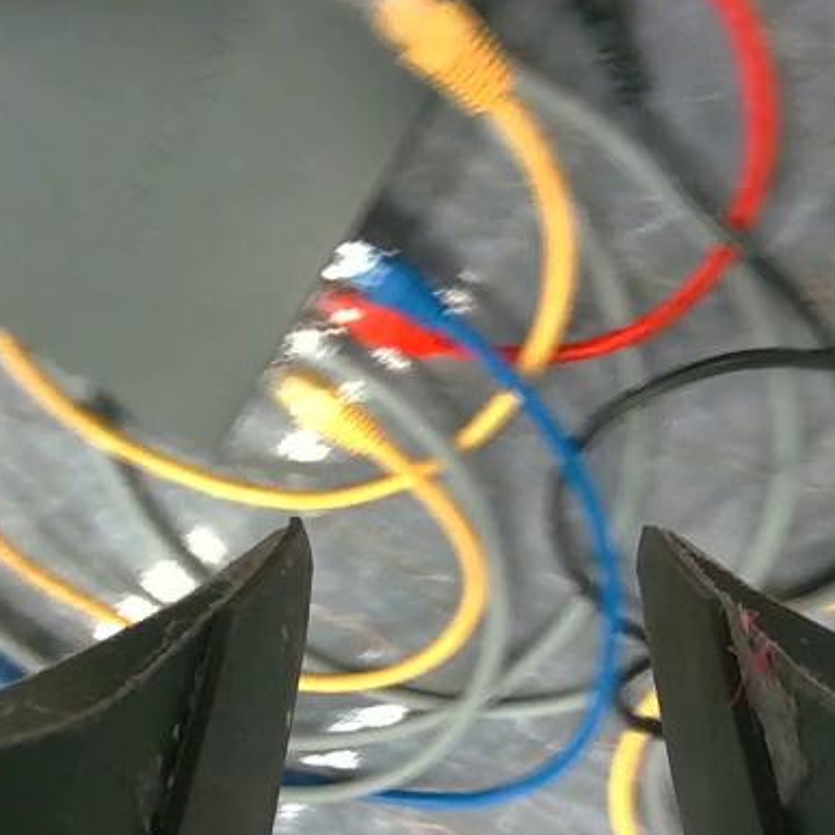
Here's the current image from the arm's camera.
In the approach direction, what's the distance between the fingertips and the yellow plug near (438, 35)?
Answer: 10.6 centimetres
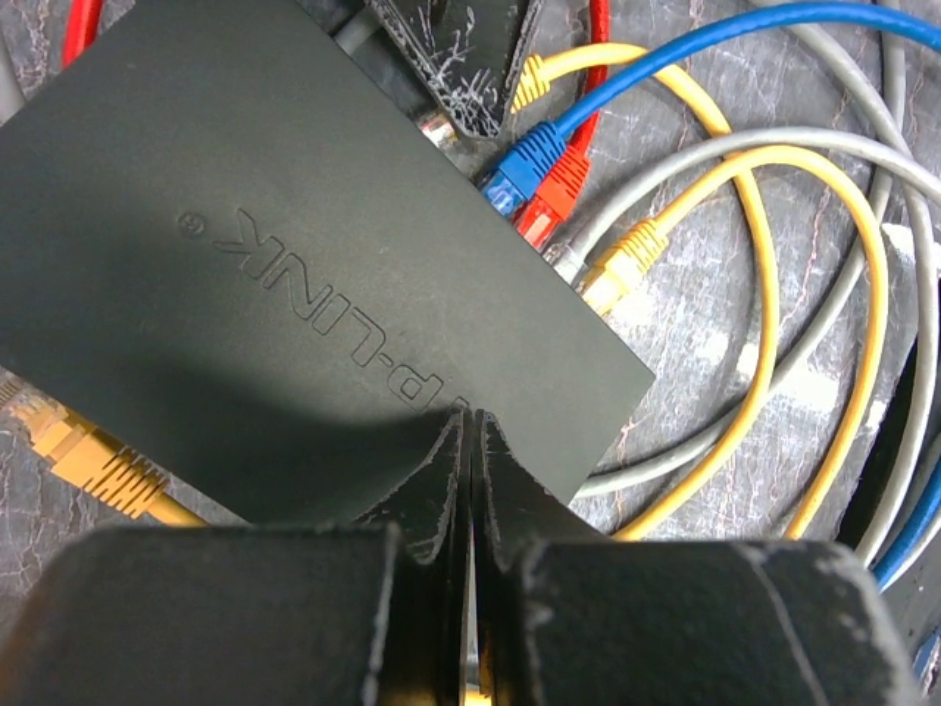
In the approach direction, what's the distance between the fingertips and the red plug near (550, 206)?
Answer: 6.5 centimetres
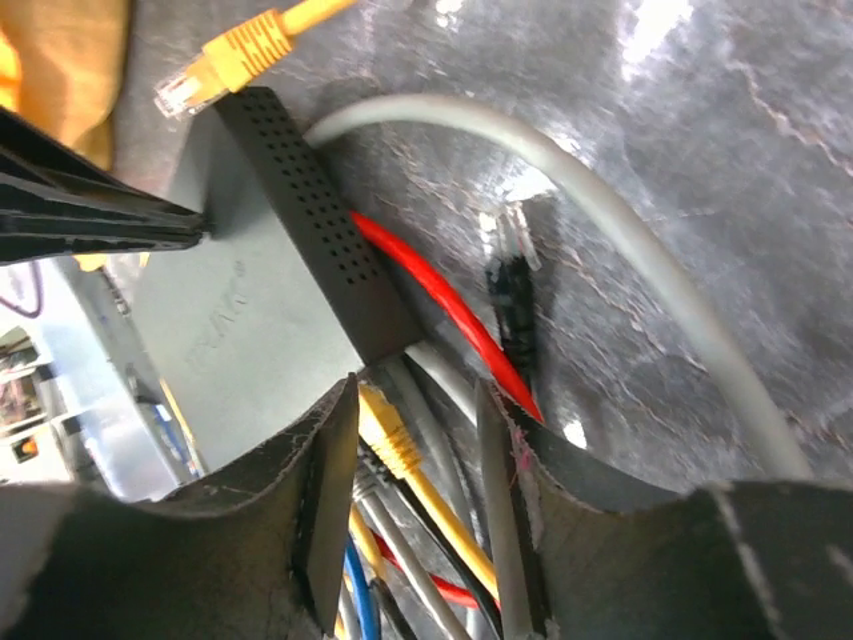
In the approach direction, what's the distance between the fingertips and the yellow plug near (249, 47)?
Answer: 6.8 centimetres
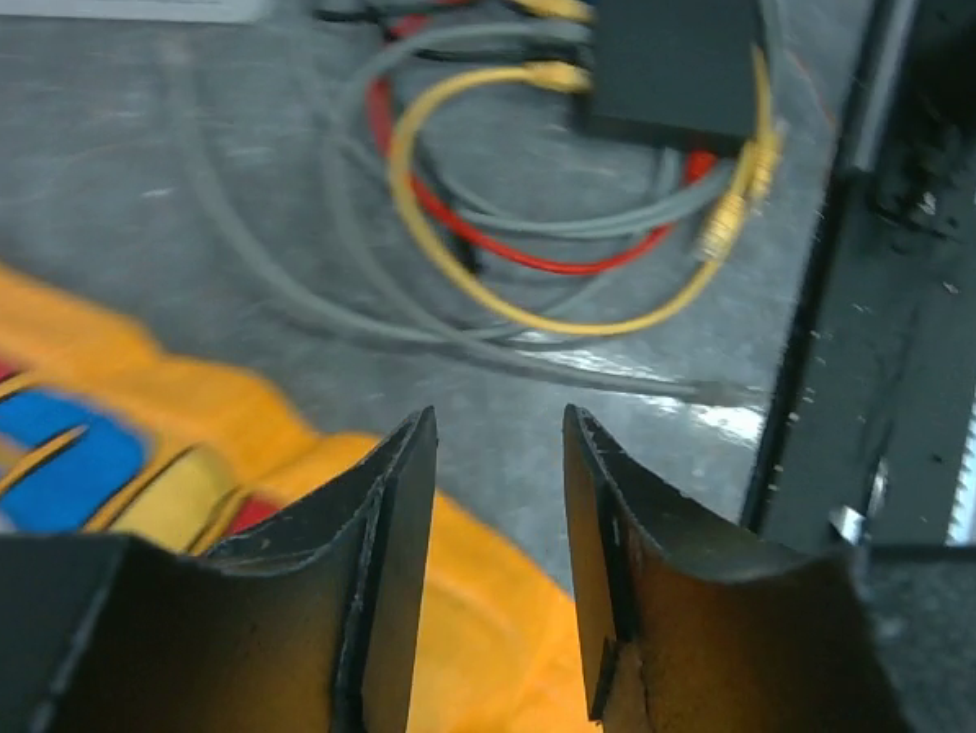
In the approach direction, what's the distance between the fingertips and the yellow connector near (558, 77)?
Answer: 26.6 centimetres
